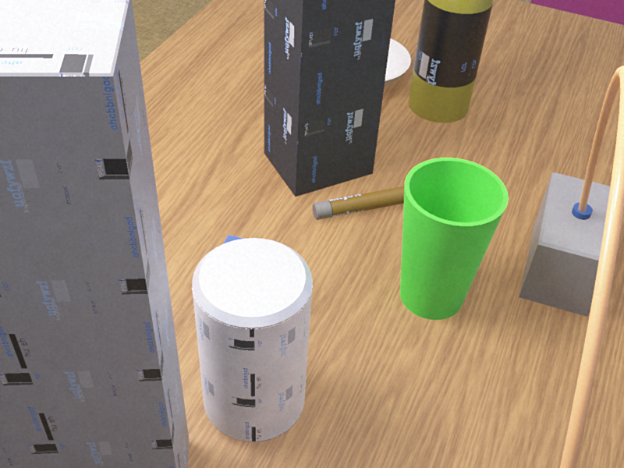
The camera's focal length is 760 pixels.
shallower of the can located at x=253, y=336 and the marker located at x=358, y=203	The can.
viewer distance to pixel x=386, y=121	73.1 cm.
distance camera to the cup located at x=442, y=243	49.2 cm.
